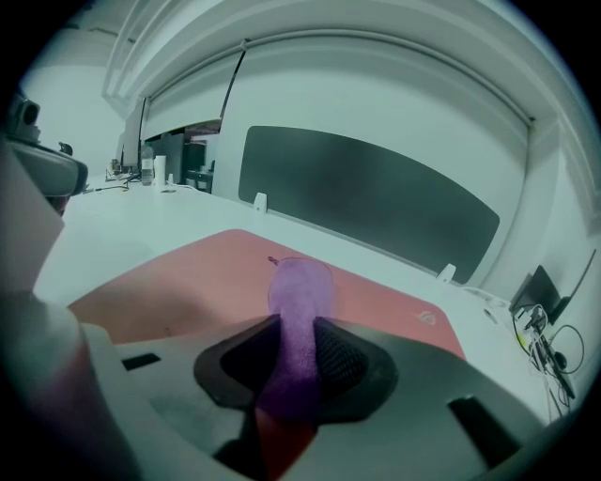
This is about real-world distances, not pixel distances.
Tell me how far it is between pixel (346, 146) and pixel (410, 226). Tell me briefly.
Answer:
It's about 25.1 centimeters.
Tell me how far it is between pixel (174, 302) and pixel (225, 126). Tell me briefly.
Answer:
It's about 98.3 centimeters.
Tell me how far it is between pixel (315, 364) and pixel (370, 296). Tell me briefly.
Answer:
It's about 13.6 centimeters.
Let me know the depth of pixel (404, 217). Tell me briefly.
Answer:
Maybe 29.9 centimeters.
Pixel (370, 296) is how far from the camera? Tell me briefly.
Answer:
Around 18.9 centimeters.
